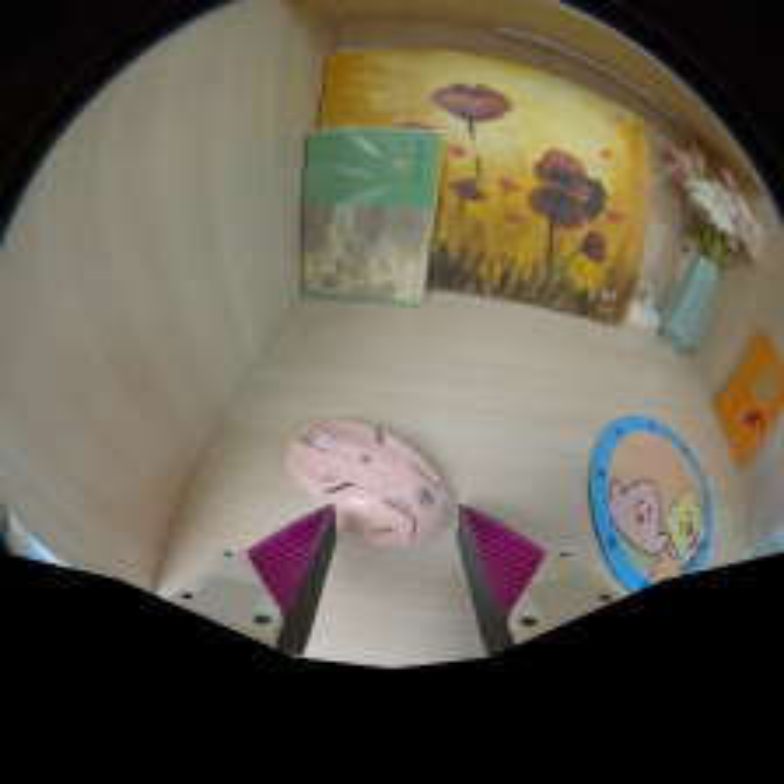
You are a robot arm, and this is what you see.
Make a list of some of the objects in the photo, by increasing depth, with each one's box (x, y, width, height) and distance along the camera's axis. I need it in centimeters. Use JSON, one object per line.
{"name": "white plastic object", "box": [168, 550, 116, 98], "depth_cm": 6.9}
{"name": "white plastic object", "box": [508, 550, 115, 94], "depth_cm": 7.0}
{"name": "green book", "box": [304, 130, 137, 174], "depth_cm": 31.5}

